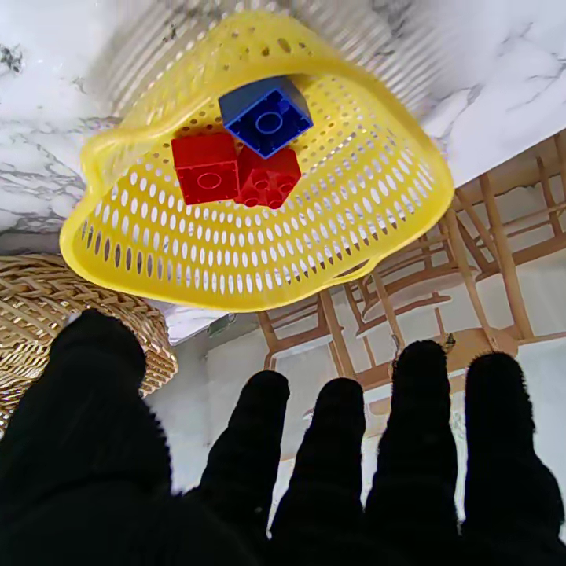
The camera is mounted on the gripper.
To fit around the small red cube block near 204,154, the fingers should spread 0.032 m.
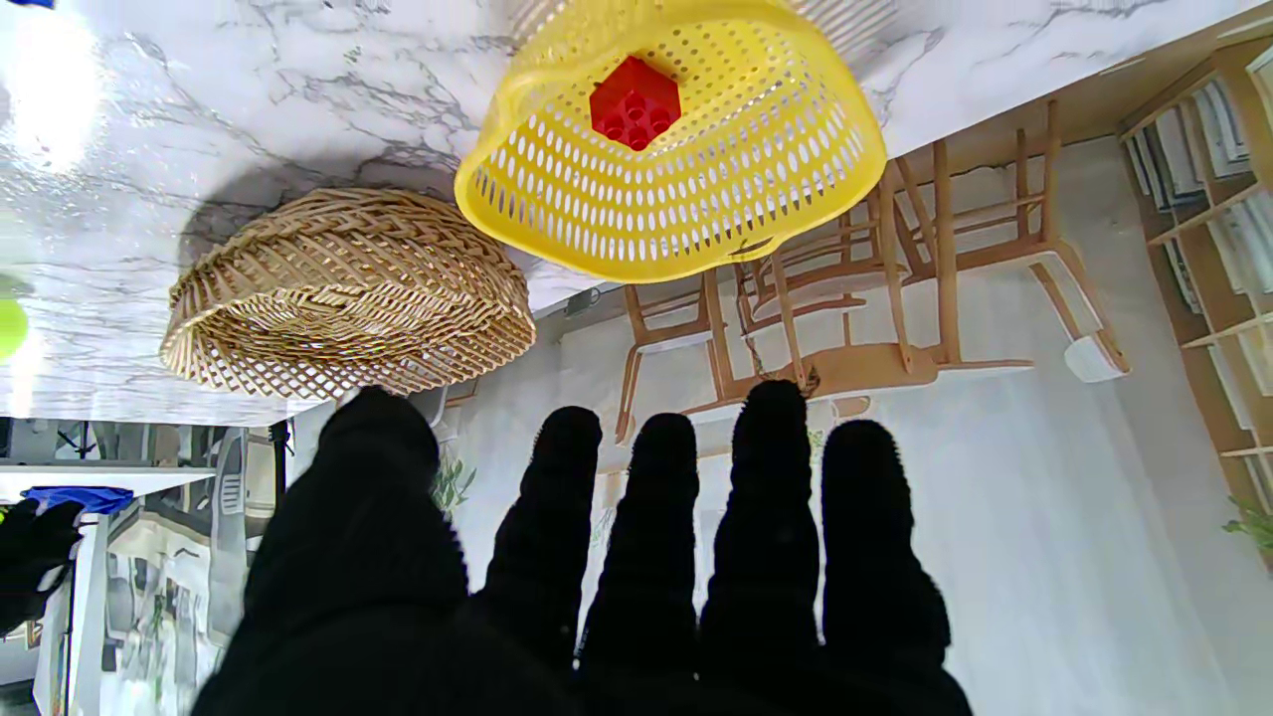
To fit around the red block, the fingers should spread 0.038 m.
